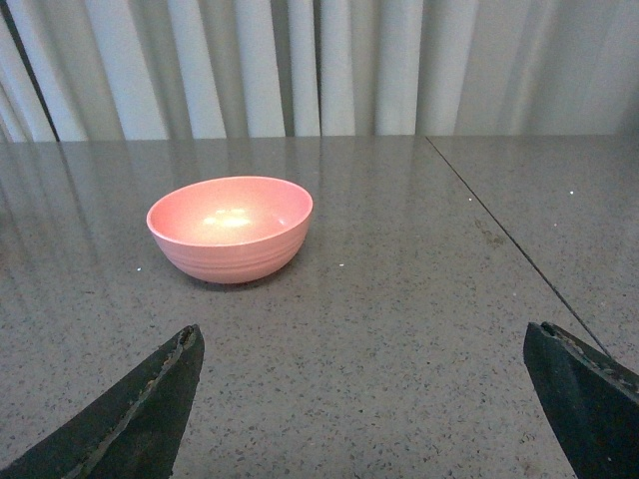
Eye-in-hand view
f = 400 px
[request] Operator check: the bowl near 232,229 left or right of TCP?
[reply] left
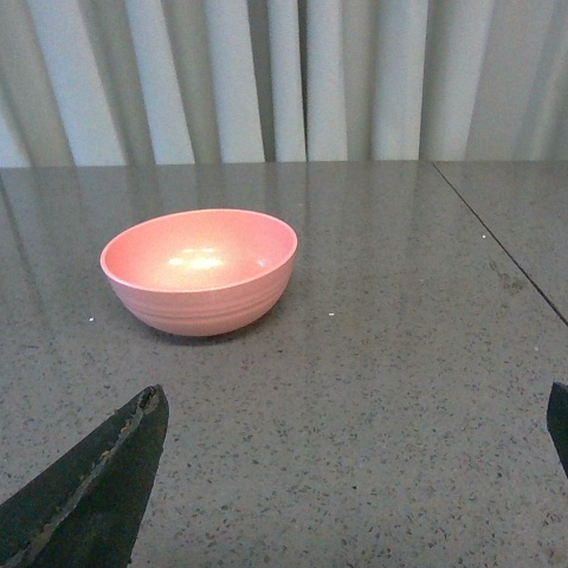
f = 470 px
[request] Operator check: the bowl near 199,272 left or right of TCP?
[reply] left
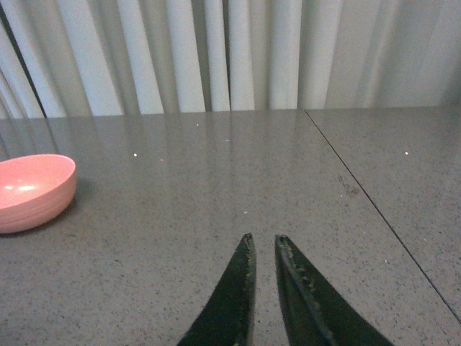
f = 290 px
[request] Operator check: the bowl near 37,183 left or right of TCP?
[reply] left
